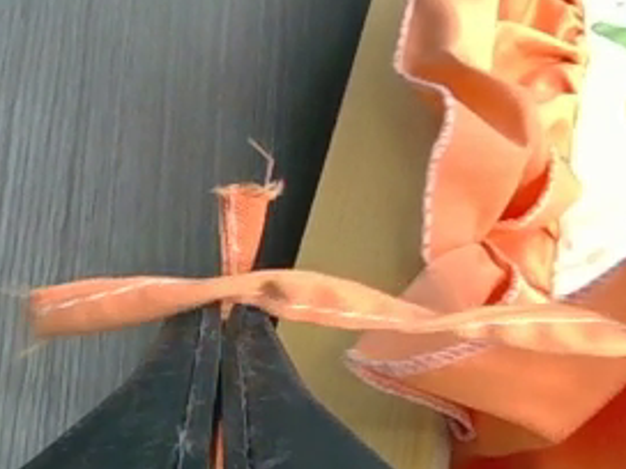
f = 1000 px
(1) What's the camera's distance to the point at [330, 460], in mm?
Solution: It's 88 mm away.
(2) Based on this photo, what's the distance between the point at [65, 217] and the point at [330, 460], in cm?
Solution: 19.9 cm or so.
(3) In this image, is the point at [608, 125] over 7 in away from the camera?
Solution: Yes
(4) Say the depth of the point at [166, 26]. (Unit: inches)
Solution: Looks like 13.3 in.
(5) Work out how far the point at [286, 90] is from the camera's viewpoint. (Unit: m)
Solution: 0.407 m, roughly.
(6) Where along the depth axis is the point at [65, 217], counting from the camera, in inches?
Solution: I'd estimate 10.7 in.
